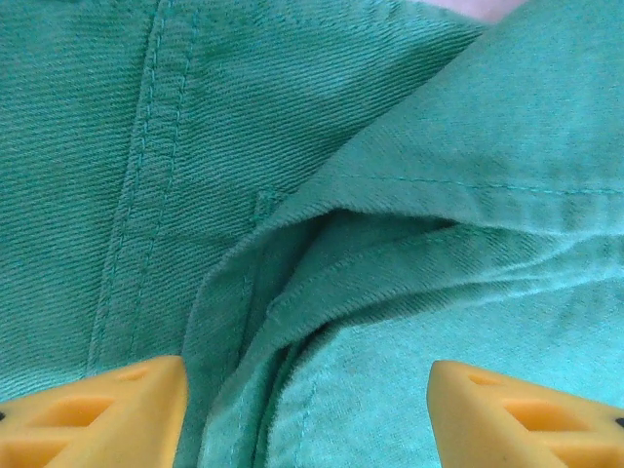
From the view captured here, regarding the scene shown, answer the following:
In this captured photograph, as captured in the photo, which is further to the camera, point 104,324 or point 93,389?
point 104,324

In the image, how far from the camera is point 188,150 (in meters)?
0.10

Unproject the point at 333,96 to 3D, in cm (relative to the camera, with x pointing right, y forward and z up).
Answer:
(0.8, 10.7, 4.0)

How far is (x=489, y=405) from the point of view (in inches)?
2.68

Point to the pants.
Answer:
(391, 196)

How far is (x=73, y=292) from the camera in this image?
106 mm

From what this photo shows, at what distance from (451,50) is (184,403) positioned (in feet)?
0.40

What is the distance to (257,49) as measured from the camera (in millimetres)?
102

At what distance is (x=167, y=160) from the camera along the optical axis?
10.2cm

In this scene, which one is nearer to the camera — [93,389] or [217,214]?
[93,389]

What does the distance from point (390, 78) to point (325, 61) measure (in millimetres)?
20

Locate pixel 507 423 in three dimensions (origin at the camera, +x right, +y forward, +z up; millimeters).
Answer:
(33, 62, -31)

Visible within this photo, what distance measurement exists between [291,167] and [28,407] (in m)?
0.08

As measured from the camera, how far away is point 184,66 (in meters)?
0.10

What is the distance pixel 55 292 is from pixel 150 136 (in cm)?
5.1

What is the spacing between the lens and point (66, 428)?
0.198 ft

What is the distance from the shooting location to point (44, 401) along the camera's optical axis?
0.226 feet

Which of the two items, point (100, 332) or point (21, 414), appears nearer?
point (21, 414)
